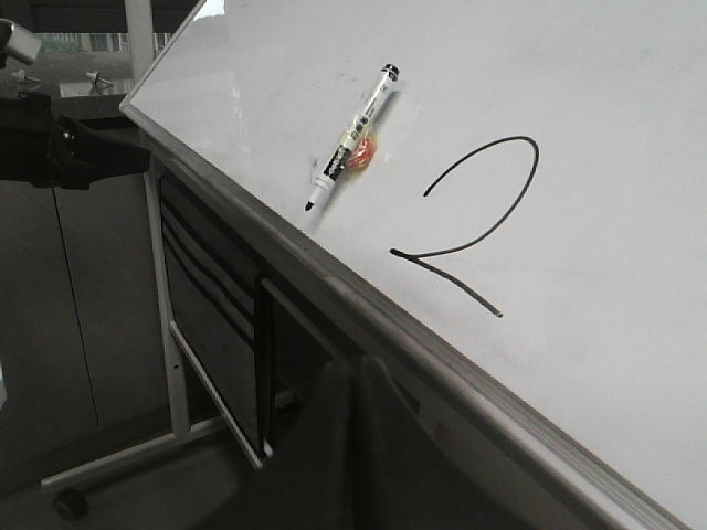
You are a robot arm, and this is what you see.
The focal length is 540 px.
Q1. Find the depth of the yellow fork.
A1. yellow fork not visible

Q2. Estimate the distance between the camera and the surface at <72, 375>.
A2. about 44.1 inches

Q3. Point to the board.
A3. <619, 165>

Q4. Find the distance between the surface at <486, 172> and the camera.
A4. about 13.9 inches

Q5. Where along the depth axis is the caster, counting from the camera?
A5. about 45.5 inches

